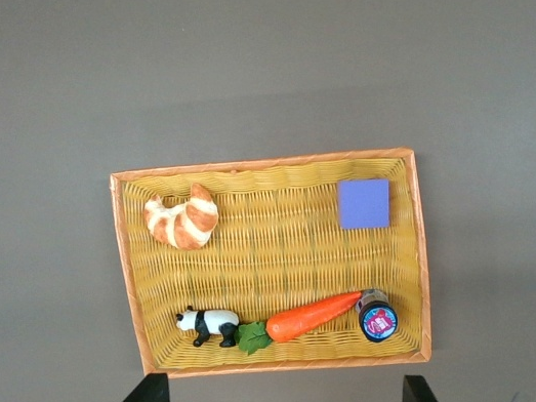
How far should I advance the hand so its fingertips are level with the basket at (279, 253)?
416 mm
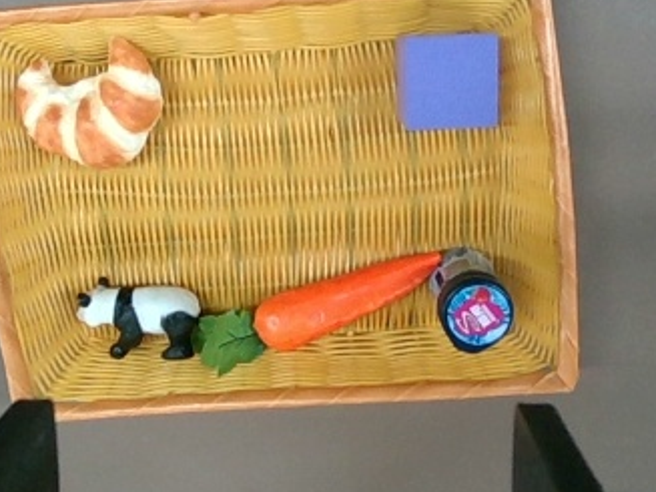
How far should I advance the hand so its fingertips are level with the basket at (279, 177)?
414 mm
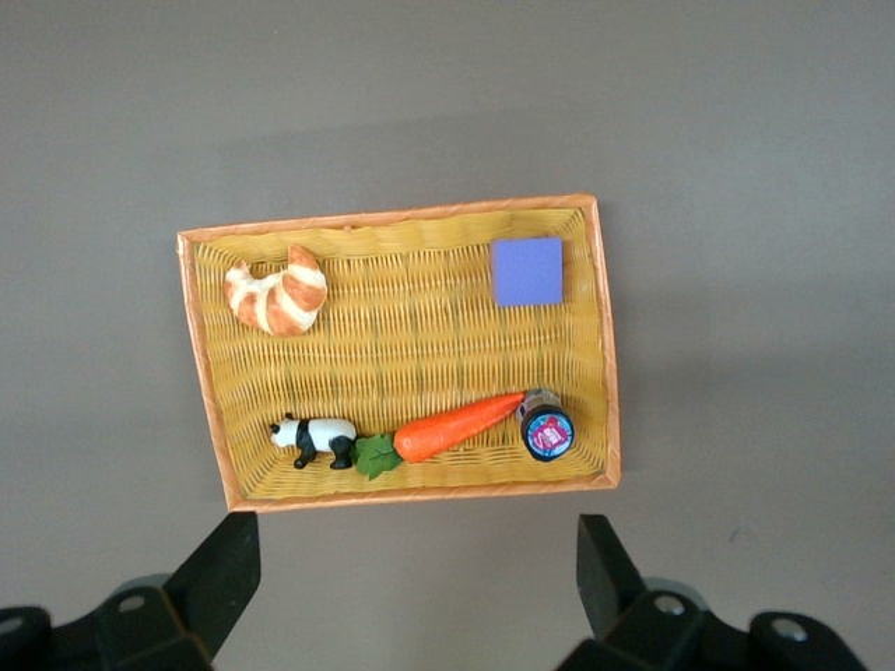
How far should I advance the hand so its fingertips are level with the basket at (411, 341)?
413 mm
